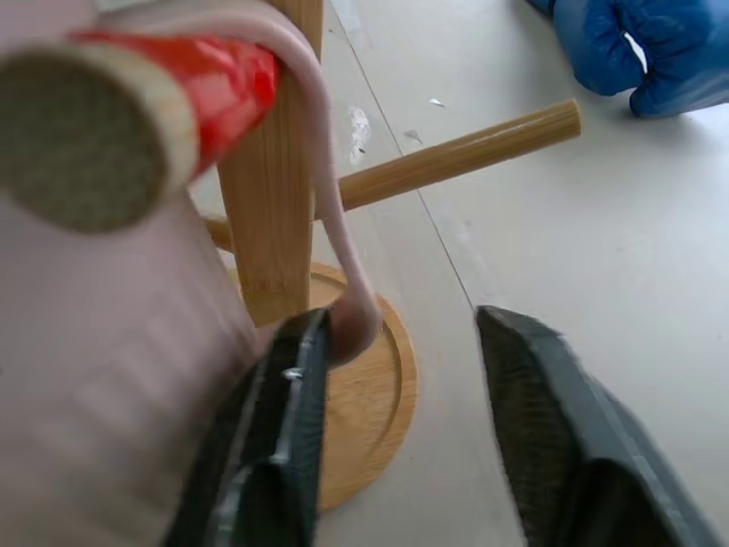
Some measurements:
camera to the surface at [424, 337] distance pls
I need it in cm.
Approx. 20.7 cm.

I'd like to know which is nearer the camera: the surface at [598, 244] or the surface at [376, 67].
The surface at [598, 244].

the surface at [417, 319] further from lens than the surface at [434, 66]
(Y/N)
N.

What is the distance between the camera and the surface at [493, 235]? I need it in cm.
Approx. 24.1 cm.

